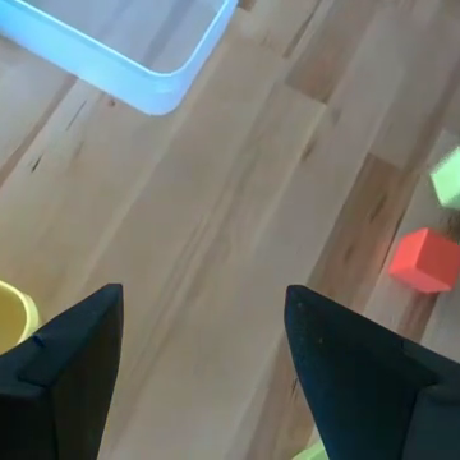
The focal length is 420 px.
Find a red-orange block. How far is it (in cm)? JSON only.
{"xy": [428, 260], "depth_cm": 27.1}
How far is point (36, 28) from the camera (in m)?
0.275
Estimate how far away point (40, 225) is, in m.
0.290
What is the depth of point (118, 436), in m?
0.261
